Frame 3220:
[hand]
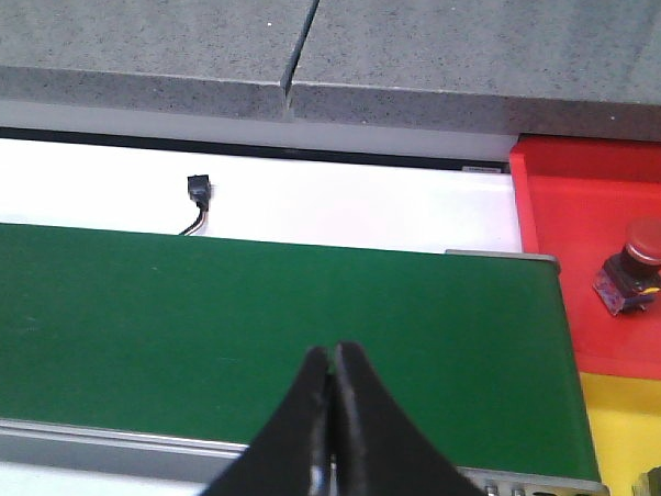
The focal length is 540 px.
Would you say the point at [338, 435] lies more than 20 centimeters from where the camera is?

No

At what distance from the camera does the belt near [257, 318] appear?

Depth: 35.2 centimeters.

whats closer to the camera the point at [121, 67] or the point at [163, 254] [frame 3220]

Looks like the point at [163, 254].

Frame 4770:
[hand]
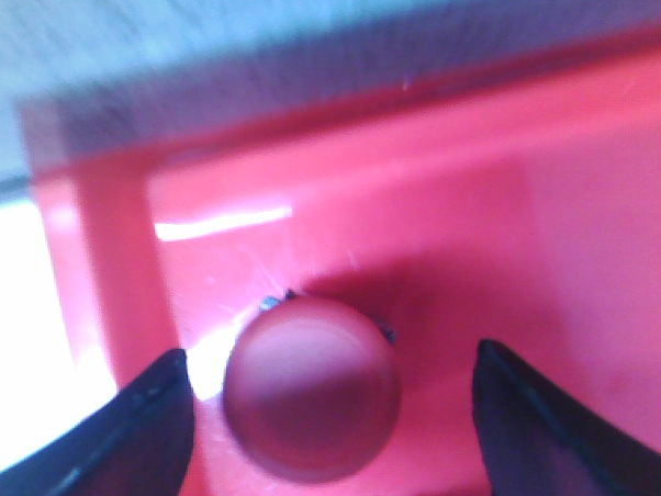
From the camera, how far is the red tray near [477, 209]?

Roughly 19.2 centimeters from the viewpoint.

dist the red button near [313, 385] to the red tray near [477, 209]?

They're about 10.3 centimeters apart.

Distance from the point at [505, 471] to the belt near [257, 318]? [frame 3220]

16.9 centimeters or so.

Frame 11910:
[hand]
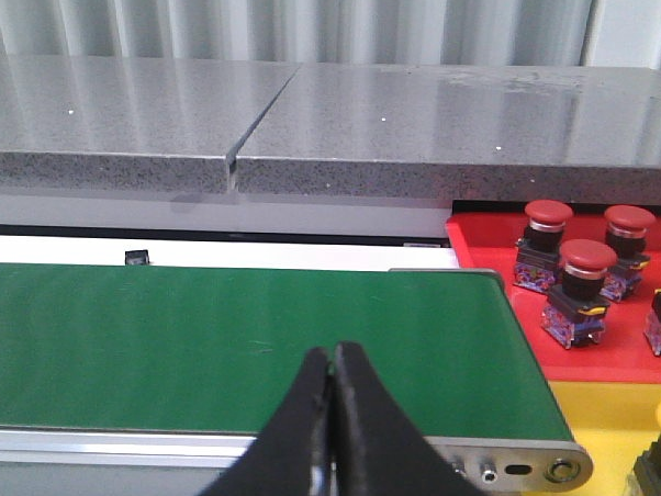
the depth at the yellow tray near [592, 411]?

About 33.6 centimeters.

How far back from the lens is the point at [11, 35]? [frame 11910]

Approximately 108.1 centimeters.

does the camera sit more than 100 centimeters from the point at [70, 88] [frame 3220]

No

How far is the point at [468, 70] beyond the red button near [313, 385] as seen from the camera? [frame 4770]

Depth difference is 3.8 centimeters.

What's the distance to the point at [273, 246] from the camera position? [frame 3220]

39.2 centimeters from the camera.

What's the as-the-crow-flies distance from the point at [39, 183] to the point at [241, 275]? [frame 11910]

The distance is about 29.6 centimeters.

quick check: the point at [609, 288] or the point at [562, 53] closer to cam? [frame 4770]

The point at [562, 53] is closer.

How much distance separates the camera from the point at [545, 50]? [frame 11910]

Roughly 102.9 centimeters.

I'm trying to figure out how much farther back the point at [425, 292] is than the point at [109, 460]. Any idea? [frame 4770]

by 11.7 centimeters

